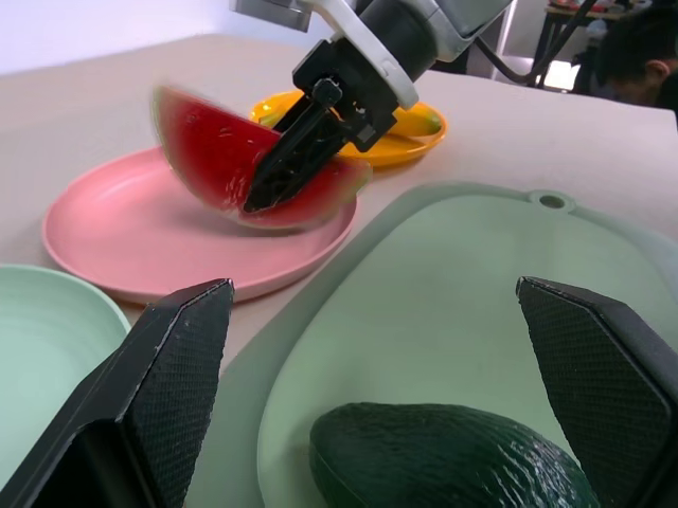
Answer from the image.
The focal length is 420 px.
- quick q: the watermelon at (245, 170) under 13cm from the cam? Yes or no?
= No.
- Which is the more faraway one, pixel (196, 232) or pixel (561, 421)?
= pixel (196, 232)
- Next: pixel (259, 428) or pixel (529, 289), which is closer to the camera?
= pixel (529, 289)
